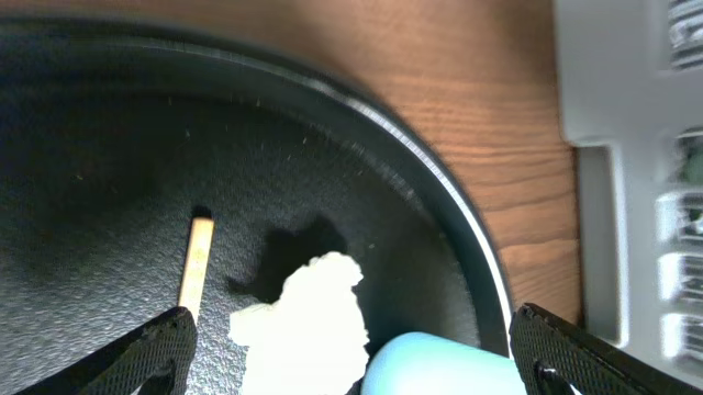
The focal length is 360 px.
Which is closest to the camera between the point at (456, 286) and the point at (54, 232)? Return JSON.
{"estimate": "point at (54, 232)"}

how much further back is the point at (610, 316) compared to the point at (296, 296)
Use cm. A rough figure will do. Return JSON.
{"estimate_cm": 13}

